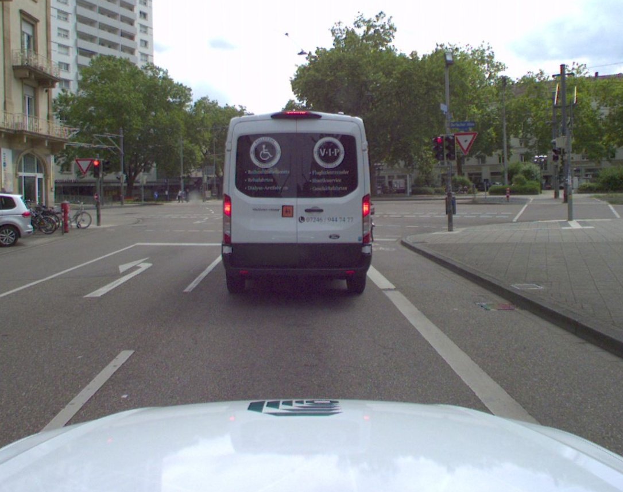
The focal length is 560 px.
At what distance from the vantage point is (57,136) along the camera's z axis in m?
31.7

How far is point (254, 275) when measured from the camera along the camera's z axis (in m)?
7.61

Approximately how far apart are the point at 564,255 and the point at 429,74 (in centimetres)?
5220

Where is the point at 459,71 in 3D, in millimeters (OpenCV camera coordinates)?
(16405, -19438, 61645)

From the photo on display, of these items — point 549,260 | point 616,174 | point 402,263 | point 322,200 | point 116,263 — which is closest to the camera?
point 322,200

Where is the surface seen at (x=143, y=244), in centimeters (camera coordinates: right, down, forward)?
(-508, -9, 1662)

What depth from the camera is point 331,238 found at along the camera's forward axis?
7242 millimetres

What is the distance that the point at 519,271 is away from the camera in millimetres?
9096

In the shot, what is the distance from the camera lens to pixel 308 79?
194 ft

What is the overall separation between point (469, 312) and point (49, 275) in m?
7.92

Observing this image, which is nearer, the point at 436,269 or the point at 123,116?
the point at 436,269

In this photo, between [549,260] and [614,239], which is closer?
[549,260]

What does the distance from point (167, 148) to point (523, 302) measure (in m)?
74.3

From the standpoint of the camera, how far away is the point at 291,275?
8.30 meters

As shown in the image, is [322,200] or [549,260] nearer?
[322,200]

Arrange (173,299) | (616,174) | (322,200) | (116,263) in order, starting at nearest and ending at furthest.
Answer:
(322,200) → (173,299) → (116,263) → (616,174)

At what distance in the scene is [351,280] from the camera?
8.02 m

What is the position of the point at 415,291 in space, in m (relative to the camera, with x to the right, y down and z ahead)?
(1.49, 0.63, 8.32)

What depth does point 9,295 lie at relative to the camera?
8585 mm

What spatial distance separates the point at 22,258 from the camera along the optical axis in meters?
14.3

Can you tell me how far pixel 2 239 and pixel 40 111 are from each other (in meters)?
18.4

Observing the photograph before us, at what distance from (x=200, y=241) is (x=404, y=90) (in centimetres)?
4471

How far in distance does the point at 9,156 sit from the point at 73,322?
25.6 meters
